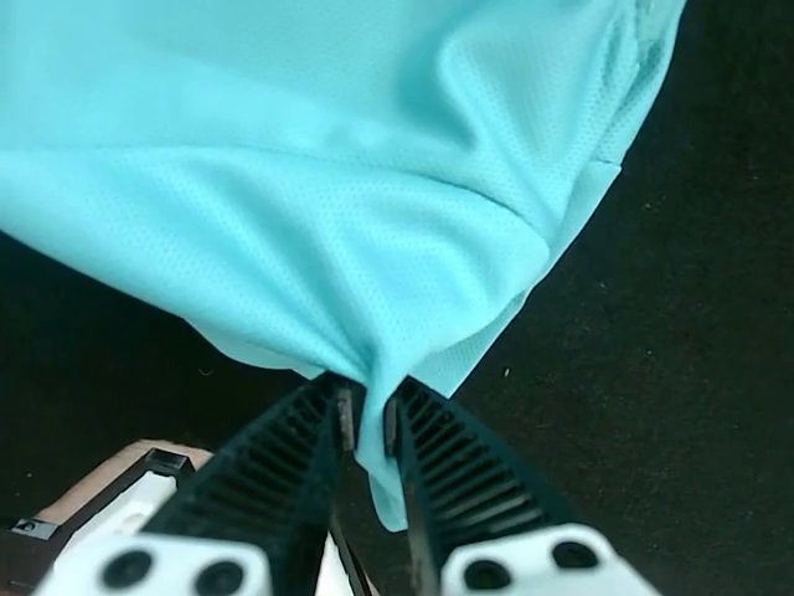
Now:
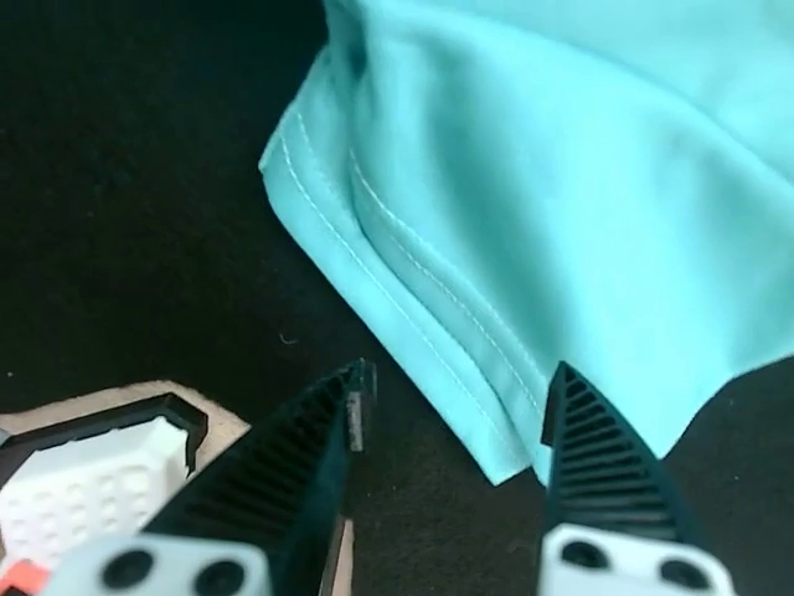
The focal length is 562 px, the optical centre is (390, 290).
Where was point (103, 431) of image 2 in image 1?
[113, 498]
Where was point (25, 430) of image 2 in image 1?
[67, 517]
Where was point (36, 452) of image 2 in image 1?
[75, 532]
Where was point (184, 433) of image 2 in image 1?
[171, 479]
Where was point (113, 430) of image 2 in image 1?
[119, 494]
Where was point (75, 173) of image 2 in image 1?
out of view
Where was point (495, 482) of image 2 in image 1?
hidden
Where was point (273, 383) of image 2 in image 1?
[219, 411]
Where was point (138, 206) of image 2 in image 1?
[51, 311]
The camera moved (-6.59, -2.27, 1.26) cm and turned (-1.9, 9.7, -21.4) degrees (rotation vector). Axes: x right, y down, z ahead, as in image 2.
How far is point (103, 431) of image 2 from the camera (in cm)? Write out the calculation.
Match in image 1: (113, 498)
Lens distortion: small
With the camera's turn undone = (113, 498) rotated by (1.9, -9.7, 21.4) degrees = (-75, 354)
Shift in x = -75 - 103 = -178 px
Pixels from centre = -75 - 390 = -465 px
Depth = (focal length * move right - pixels from centre * move ahead) / shift = (562 * (-6.59) - (-465) * 1.26) / (-178) = (-3703.58 - (-585.9)) / (-178) = -3117.68 / (-178) = 17.5 cm
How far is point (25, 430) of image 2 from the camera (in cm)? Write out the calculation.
Match in image 1: (67, 517)
Lens distortion: small
With the camera's turn undone = (67, 517) rotated by (1.9, -9.7, 21.4) degrees = (-138, 357)
Shift in x = -138 - 25 = -163 px
Pixels from centre = -138 - 390 = -528 px
Depth = (focal length * move right - pixels from centre * move ahead) / shift = (562 * (-6.59) - (-528) * 1.26) / (-163) = (-3703.58 - (-665.28)) / (-163) = -3038.3 / (-163) = 18.6 cm
